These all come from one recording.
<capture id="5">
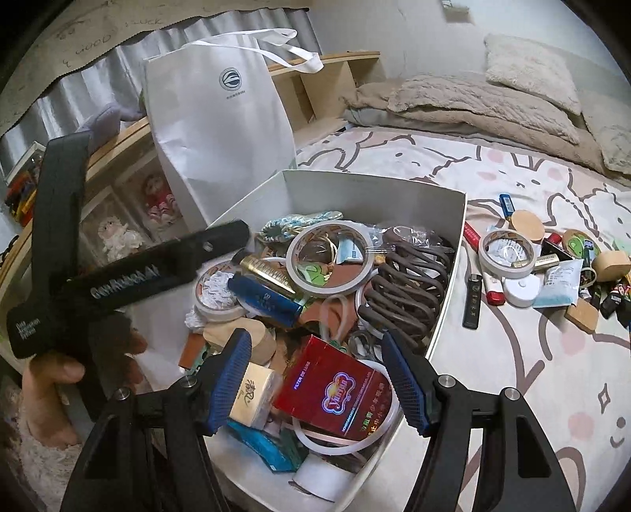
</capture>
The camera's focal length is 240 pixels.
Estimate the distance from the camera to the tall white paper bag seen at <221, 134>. about 31.6cm
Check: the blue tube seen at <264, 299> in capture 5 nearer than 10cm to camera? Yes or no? no
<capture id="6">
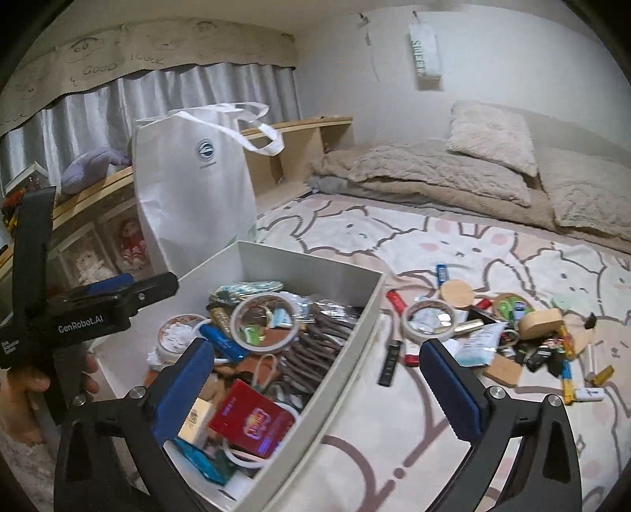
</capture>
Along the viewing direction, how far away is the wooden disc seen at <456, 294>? about 38.3cm
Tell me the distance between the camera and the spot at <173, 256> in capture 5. about 8.4cm
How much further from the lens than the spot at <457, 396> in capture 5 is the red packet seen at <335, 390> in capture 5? about 8.4cm
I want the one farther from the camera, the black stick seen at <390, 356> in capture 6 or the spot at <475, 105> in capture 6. the spot at <475, 105> in capture 6
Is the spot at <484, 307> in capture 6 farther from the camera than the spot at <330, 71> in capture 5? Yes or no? no
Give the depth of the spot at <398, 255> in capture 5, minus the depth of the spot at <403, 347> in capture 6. -11.7cm
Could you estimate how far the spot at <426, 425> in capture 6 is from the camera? about 22.1cm
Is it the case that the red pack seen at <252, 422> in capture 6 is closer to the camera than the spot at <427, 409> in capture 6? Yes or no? yes
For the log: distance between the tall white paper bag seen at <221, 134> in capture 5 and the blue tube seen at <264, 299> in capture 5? about 27.7cm
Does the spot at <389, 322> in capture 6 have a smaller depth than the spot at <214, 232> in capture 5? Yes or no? no
